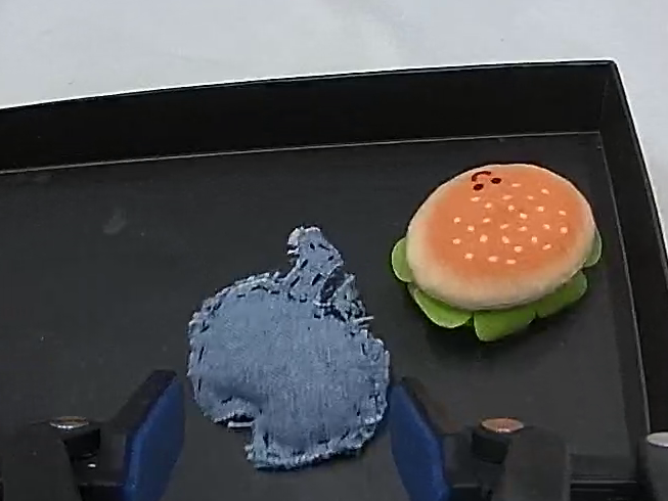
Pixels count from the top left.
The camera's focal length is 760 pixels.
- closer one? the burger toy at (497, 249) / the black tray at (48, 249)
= burger toy
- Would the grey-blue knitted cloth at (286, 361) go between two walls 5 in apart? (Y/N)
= Y
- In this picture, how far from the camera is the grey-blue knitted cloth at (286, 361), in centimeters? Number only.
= 22.0
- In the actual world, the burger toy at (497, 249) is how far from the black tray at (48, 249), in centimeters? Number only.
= 17.2
